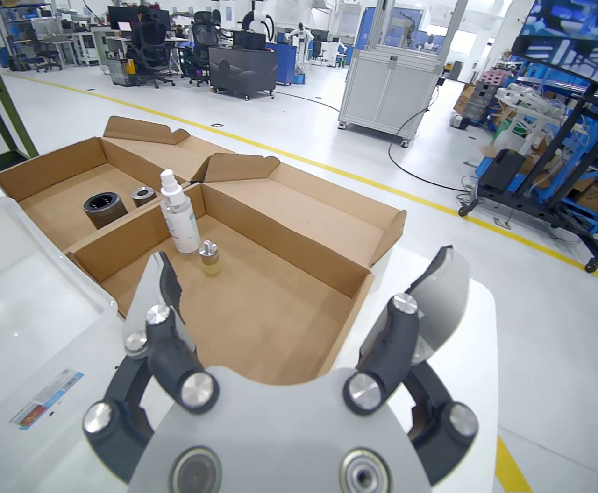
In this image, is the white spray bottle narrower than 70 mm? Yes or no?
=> Yes
